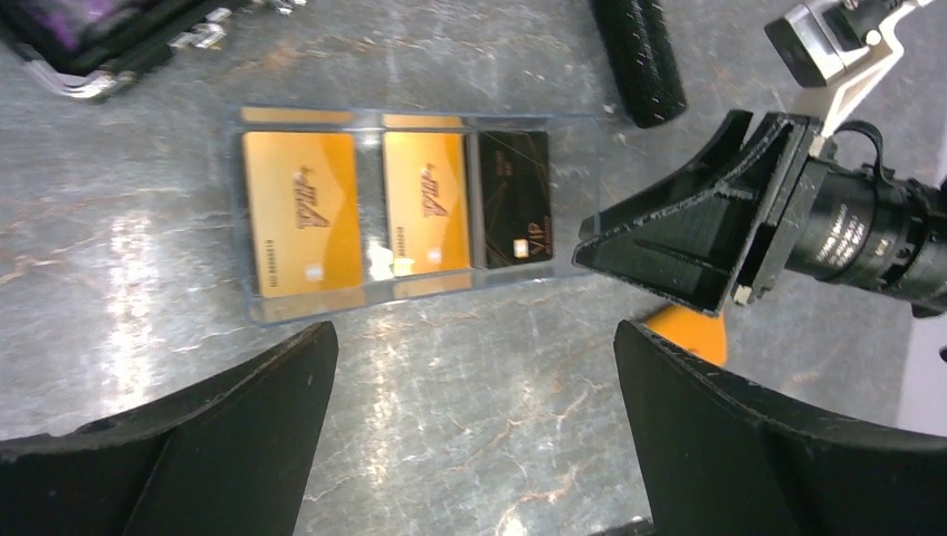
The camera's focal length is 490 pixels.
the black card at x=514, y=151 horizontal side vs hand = Right
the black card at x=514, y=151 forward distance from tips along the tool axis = 0.17 m
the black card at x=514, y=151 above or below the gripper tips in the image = Above
